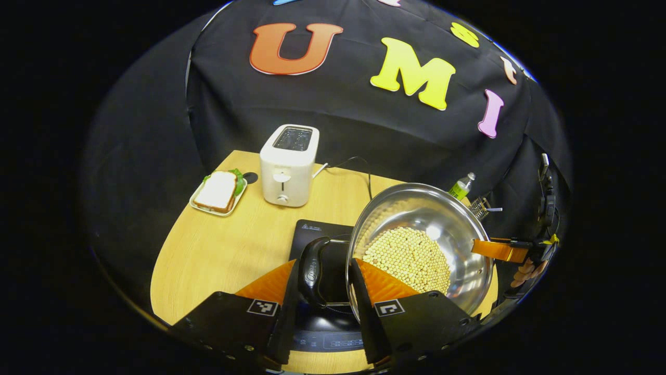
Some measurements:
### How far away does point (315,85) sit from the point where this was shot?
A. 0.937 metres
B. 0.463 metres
B. 0.463 metres

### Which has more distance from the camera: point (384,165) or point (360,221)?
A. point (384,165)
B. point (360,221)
A. point (384,165)

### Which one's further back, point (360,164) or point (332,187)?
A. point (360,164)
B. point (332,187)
A. point (360,164)

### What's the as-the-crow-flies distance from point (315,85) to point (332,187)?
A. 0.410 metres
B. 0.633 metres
A. 0.410 metres

